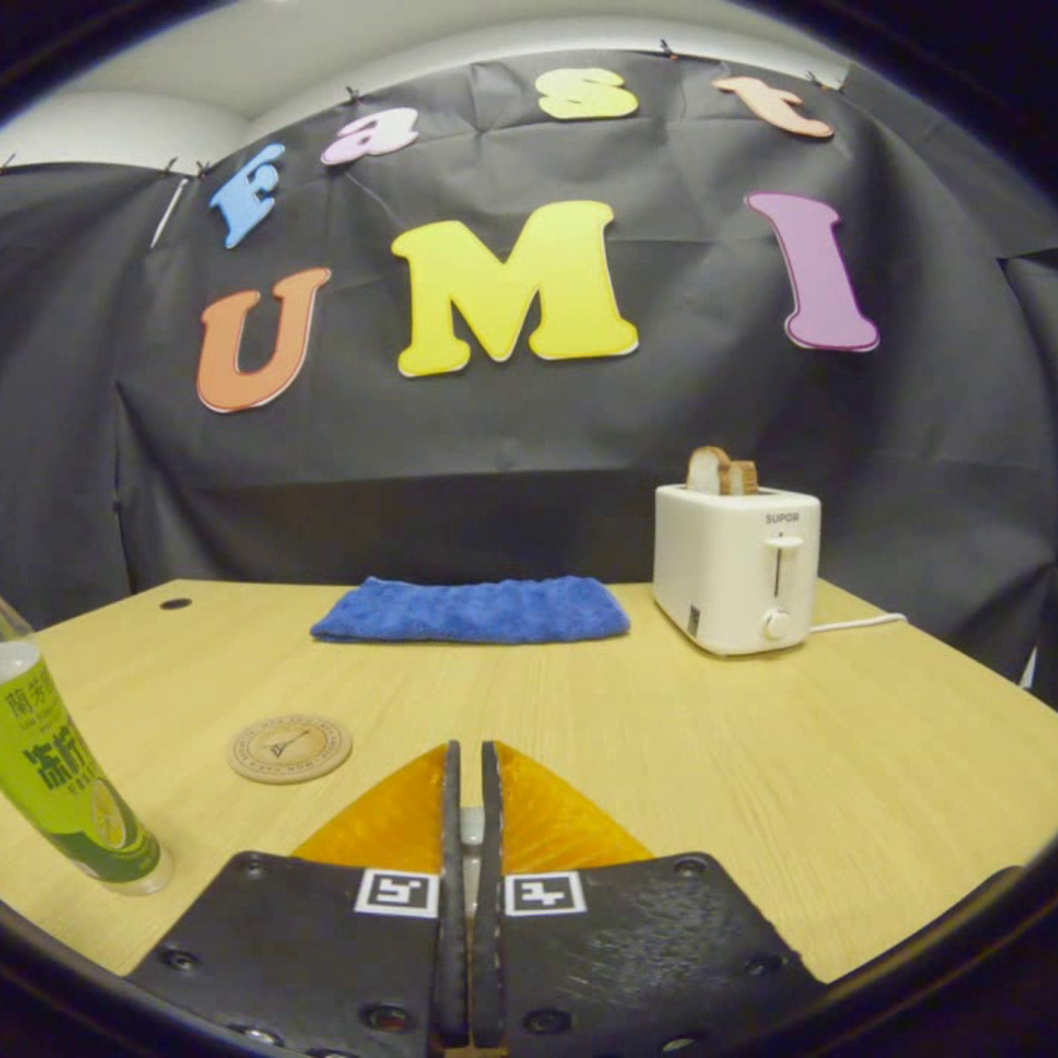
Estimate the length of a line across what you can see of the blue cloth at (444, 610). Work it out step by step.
Actual size ≈ 35.6 cm
Edges: (329, 611), (622, 609)
Apparent size = √((622 − 329)² + (611 − 609)²) = 293 px
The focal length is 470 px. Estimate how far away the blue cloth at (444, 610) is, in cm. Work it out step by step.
Distance = focal length × actual size / apparent size = 470 × 35.6 / 293 = 57.1 cm
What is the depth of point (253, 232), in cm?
73.6
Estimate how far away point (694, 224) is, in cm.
48.5
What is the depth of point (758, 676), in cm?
34.2
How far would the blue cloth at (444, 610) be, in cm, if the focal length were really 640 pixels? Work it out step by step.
Distance = focal length × actual size / apparent size = 640 × 35.6 / 293 = 77.8 cm
